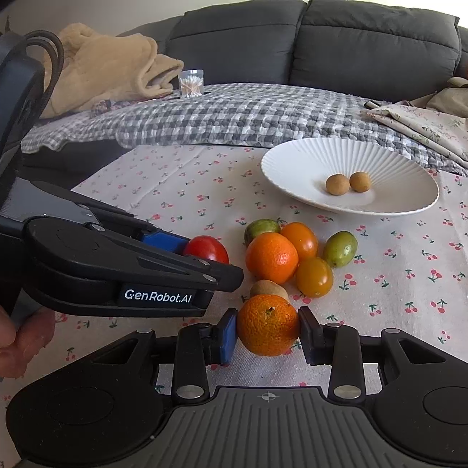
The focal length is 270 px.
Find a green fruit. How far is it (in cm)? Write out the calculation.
Location: (340, 251)
Opposite edges: (329, 238), (352, 259)
Apparent size = sqrt((352 - 329)**2 + (259 - 238)**2) = 31 px
Physical size ~ 2.6 cm
Distance from the camera = focal length * physical size / apparent size = 270 * 2.6 / 31 = 22.6 cm
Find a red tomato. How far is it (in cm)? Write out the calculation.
Location: (206, 247)
Opposite edges: (187, 243), (226, 251)
Apparent size = sqrt((226 - 187)**2 + (251 - 243)**2) = 40 px
Physical size ~ 2.8 cm
Distance from the camera = focal length * physical size / apparent size = 270 * 2.8 / 40 = 18.9 cm
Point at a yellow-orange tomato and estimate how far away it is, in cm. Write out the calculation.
Location: (314, 278)
Opposite edges: (314, 257), (314, 297)
Apparent size = 297 - 257 = 40 px
Physical size ~ 3.1 cm
Distance from the camera = focal length * physical size / apparent size = 270 * 3.1 / 40 = 20.9 cm
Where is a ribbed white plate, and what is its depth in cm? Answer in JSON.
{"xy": [297, 166], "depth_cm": 33.7}
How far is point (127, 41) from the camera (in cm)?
80.1
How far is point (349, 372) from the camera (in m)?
0.07
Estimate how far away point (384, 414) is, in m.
0.05
